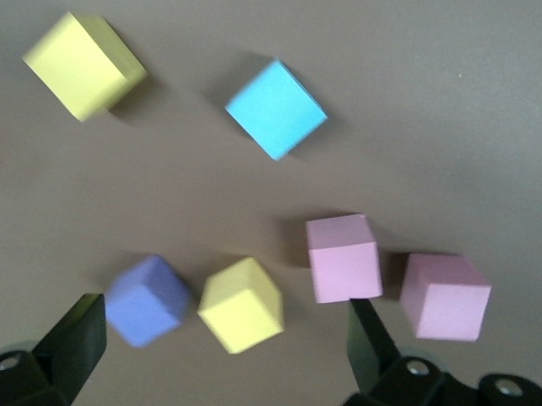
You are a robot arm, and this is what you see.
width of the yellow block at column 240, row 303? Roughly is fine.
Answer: approx. 0.09 meters
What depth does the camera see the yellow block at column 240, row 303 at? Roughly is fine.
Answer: approx. 0.40 meters
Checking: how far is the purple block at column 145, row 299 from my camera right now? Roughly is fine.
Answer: approx. 0.41 meters
